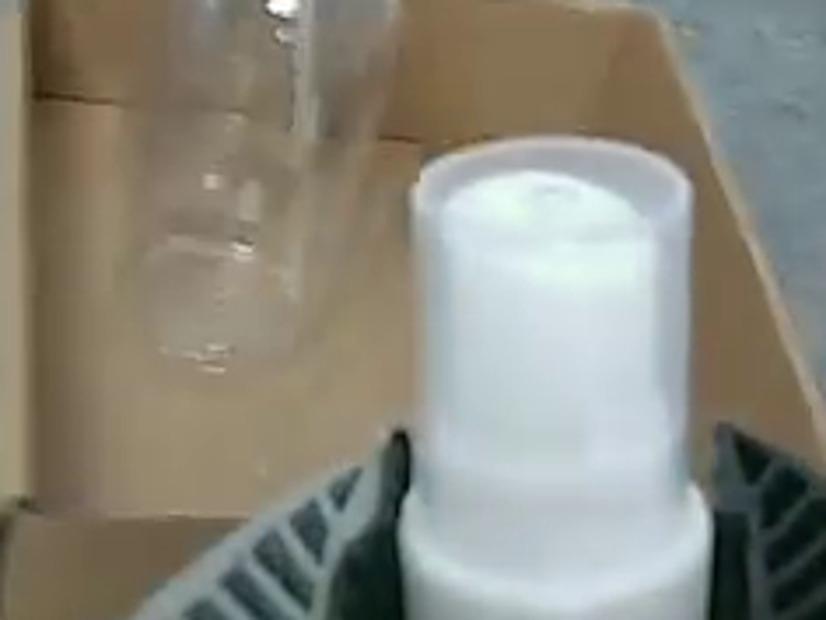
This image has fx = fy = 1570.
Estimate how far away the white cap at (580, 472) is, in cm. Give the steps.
True span ≈ 2.1 cm
Edge pixels: (414, 472), (684, 472)
Span in pixels = 684 − 414 = 270 px
Distance from the camera = focal length × true span / span in pixels = 1570 × 2.1 / 270 = 12.2 cm
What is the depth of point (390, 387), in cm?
35.8
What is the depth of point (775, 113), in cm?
51.4
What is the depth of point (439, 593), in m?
0.120
